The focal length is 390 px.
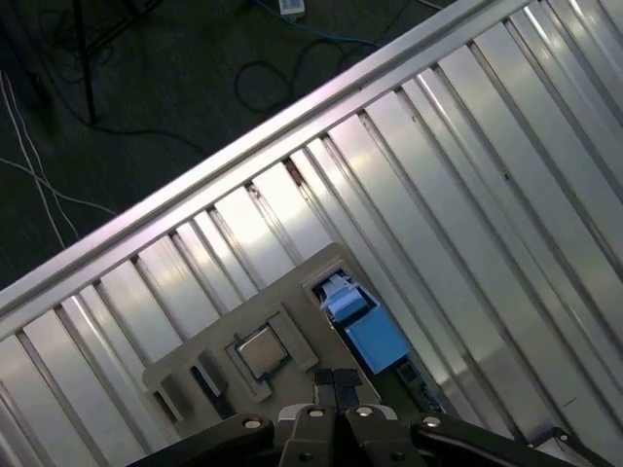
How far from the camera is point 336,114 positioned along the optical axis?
13.64 inches

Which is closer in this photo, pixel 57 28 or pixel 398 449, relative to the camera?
pixel 398 449

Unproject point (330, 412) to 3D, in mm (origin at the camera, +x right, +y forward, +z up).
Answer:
(6, 115, -52)

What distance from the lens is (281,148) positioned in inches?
13.59

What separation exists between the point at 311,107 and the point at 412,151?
98mm

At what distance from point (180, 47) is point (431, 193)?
43.76 inches

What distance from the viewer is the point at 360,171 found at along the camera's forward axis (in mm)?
347

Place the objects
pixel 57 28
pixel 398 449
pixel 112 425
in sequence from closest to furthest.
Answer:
pixel 398 449, pixel 112 425, pixel 57 28

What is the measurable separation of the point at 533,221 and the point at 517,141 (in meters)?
0.074

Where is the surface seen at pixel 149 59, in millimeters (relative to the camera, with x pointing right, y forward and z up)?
(-489, 1172, 545)

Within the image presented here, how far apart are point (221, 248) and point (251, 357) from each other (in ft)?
0.320

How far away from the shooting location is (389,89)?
35.0 centimetres

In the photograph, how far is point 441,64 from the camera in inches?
13.74

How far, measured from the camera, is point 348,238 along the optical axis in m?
0.345

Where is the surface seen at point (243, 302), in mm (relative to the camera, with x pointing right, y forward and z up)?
(-58, 341, -57)

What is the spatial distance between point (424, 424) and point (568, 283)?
312 millimetres

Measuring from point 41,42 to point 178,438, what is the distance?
1.336m

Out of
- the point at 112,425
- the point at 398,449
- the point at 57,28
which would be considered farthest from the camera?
the point at 57,28

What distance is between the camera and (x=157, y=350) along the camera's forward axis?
338 mm

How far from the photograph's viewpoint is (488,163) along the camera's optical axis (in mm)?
350

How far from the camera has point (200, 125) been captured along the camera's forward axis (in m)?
1.174

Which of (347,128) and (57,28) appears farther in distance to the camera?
(57,28)
